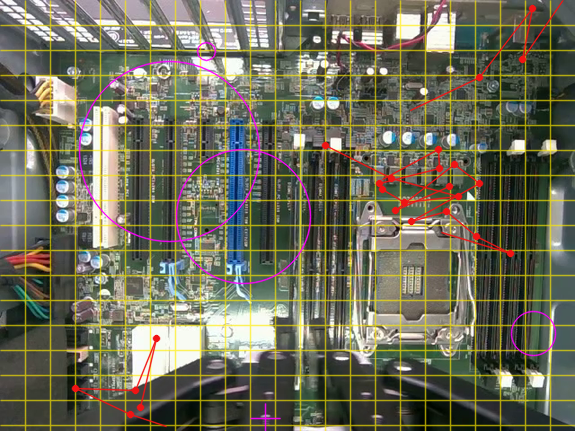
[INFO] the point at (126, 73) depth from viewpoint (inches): 8.9
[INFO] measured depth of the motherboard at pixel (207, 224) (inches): 9.1
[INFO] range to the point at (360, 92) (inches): 8.8
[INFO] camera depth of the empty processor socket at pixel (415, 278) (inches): 9.2
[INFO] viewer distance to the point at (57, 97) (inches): 8.1
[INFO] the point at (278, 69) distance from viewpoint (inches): 9.0
